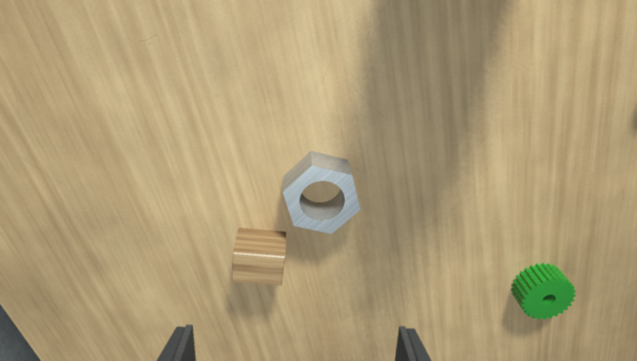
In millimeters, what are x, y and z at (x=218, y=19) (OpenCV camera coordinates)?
(-49, -79, 210)

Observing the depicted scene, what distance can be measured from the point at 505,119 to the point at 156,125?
19.3 cm

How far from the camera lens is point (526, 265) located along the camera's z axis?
11.38 inches

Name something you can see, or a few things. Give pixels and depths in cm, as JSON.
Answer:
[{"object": "nut", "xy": [327, 210], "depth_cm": 25.0}, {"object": "gear", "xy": [543, 291], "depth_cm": 27.8}, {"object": "block", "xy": [258, 256], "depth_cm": 24.3}]

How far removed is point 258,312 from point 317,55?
0.581 feet

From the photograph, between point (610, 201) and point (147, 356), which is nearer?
point (610, 201)

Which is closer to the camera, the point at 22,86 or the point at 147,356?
the point at 22,86

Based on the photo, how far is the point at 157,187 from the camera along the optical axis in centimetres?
24.9

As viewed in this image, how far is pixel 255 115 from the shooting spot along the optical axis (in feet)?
0.763

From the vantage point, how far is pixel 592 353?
33.1 centimetres

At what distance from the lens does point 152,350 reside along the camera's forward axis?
30.7 centimetres

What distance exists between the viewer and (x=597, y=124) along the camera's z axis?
0.803 feet

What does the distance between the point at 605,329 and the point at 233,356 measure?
277 millimetres

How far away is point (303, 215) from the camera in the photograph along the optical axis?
9.40 inches

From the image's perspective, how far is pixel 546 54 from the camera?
8.87 inches

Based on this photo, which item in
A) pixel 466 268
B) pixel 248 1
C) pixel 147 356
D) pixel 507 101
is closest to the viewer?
pixel 248 1

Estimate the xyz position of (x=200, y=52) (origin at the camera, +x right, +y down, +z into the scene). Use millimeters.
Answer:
(-59, -64, 216)

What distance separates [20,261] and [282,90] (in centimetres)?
19.7
